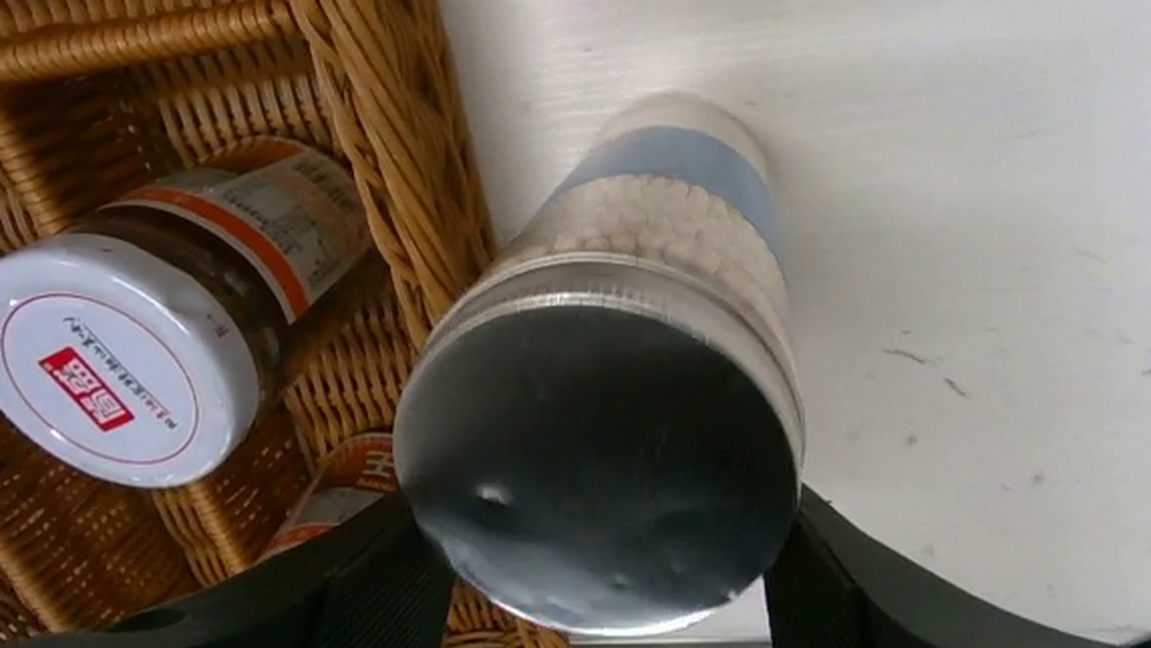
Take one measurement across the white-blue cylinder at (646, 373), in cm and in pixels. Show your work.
True size ≈ 5.4 cm
Edge pixels: (402, 406), (791, 354)
Apparent size = √((791 - 402)² + (406 - 354)²) = 392 px
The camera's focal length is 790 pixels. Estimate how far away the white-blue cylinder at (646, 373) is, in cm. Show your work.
Depth = focal length × true size / apparent size = 790 × 5.4 / 392 = 10.9 cm
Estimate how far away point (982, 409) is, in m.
0.279
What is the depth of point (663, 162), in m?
0.160
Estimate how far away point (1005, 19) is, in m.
0.211
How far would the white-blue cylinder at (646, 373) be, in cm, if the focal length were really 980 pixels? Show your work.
Depth = focal length × true size / apparent size = 980 × 5.4 / 392 = 13.5 cm
